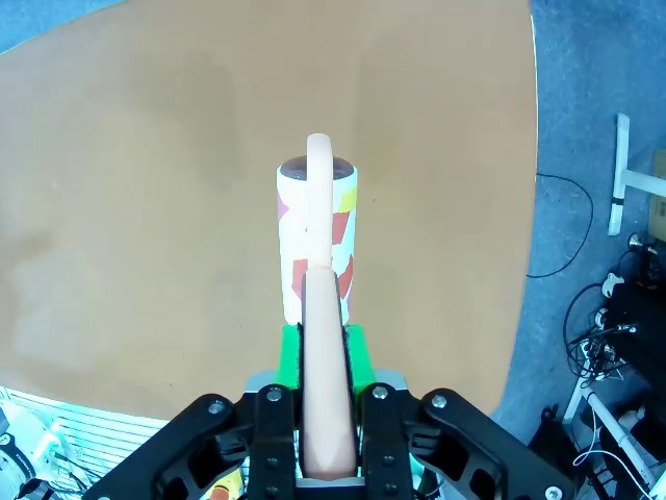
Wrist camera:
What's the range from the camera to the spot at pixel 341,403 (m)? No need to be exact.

0.11 meters

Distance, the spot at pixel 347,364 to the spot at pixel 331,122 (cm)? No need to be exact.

30 centimeters

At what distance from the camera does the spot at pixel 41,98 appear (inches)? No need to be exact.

14 inches

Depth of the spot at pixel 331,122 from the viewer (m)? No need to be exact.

0.37 meters

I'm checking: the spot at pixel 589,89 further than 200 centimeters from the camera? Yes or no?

no

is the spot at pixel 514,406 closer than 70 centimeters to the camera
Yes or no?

no

